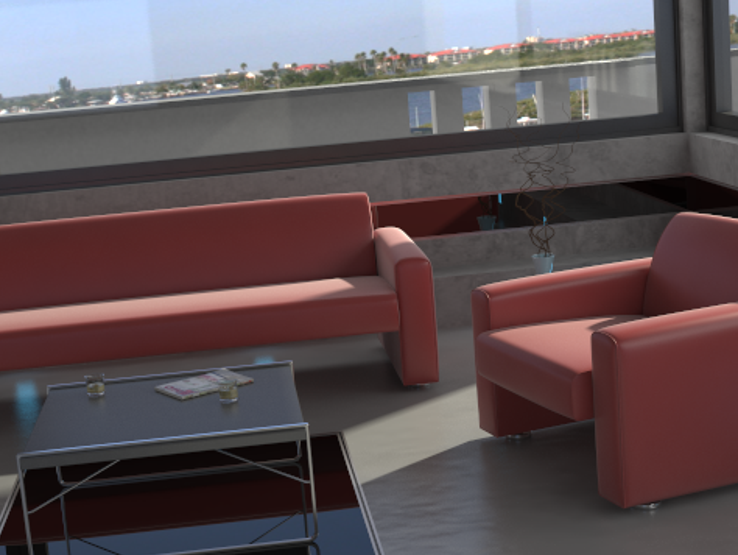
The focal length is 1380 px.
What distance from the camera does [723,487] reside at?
5155mm

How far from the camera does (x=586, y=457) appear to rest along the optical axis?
18.4 ft

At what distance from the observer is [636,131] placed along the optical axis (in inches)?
330

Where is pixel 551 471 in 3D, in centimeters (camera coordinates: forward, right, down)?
(547, 72, 76)

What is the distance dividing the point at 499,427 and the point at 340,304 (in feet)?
3.68

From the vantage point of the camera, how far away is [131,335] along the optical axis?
254 inches

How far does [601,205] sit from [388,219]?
4.25 ft

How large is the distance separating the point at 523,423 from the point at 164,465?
60.9 inches

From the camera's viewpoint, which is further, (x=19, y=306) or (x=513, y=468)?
(x=19, y=306)

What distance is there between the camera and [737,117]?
7.89m

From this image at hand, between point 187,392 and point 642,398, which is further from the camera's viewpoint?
point 187,392

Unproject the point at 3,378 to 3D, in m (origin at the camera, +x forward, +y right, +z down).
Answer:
(7.68, -2.05, 0.56)

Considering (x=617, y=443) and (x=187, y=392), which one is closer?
(x=617, y=443)

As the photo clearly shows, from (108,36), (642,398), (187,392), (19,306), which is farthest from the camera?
(108,36)

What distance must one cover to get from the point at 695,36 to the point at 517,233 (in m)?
1.56

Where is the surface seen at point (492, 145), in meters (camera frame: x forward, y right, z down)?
(8.29, 0.74, -0.79)

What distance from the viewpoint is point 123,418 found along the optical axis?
5.13 meters

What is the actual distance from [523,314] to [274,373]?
1.06m

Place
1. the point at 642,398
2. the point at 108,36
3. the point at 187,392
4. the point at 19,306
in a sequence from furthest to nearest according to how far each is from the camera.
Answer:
the point at 108,36 > the point at 19,306 > the point at 187,392 > the point at 642,398

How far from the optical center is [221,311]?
650 centimetres

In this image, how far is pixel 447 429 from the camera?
6110 mm

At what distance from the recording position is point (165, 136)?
8127 millimetres

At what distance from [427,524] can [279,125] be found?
3.73 m
